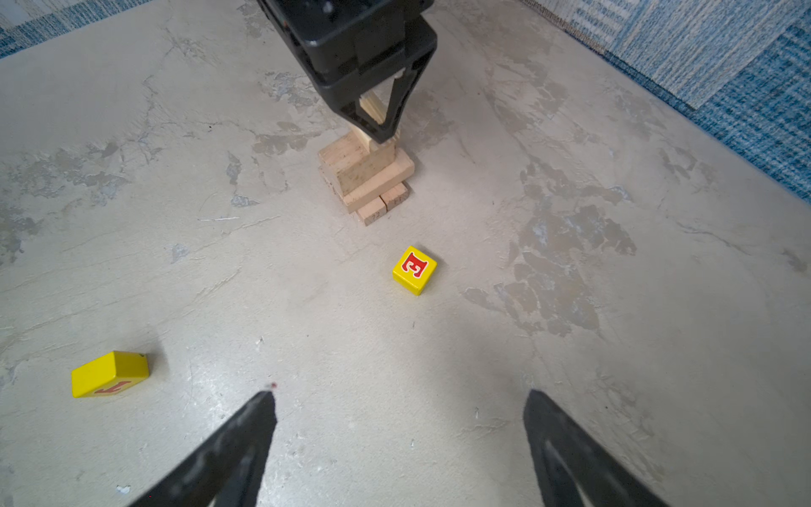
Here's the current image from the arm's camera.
How far ahead of the fingertips, along the gripper's axis, is the lettered yellow cube at pixel <111, 374> in millimetres? Roughly is fine.
83
Forward gap along the gripper's pointing direction between gripper tips and the wood block at pixel <370, 212> in millimetres? Roughly is fine.
192
Relative to my fingertips, how far to the side is the wood block at pixel <370, 212> in millimetres? Roughly is fine.
26 to the left
Should the end effector go left or right so it's aligned with the lettered yellow cube at pixel <111, 374>?
left
